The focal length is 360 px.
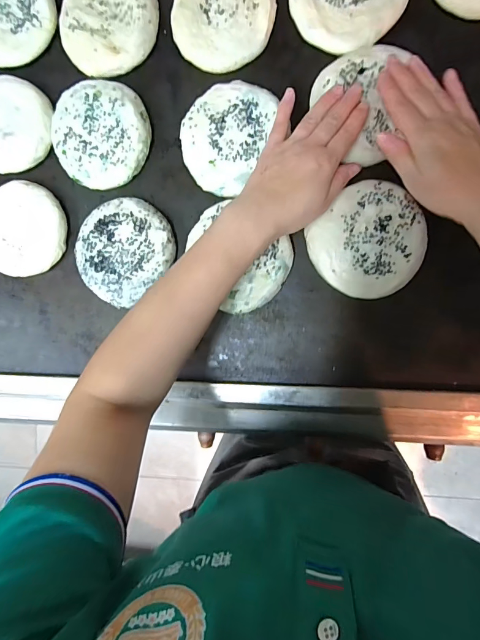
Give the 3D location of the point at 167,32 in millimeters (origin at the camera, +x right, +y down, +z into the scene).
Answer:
(-86, -343, 425)

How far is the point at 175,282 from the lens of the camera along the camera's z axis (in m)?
0.316

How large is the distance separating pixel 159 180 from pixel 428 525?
0.432 meters

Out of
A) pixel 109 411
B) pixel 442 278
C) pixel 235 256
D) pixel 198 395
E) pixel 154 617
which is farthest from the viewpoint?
pixel 198 395

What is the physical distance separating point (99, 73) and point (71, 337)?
0.322m

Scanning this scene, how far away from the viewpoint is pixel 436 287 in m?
0.391

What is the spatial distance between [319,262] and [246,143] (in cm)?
15.5

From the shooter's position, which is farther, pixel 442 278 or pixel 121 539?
pixel 442 278

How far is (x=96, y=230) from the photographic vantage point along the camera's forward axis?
427mm

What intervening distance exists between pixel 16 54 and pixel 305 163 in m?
0.399

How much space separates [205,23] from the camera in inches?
15.75

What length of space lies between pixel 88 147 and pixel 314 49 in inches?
11.05

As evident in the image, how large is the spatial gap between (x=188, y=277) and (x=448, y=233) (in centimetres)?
27.3

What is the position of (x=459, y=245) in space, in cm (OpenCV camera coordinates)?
(22.8, -7.8, 37.6)

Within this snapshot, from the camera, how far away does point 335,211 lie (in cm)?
39.2

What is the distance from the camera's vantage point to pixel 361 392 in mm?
418

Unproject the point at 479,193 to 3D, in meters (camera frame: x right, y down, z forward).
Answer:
(0.206, -0.109, 0.309)

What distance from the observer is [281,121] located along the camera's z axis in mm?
361

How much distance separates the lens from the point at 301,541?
0.230m

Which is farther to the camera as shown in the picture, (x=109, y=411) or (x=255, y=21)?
(x=255, y=21)

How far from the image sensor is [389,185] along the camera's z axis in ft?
1.251

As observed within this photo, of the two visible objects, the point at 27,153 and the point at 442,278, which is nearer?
the point at 442,278

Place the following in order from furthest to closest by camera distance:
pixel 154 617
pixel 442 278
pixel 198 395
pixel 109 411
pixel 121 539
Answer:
pixel 198 395 → pixel 442 278 → pixel 109 411 → pixel 121 539 → pixel 154 617
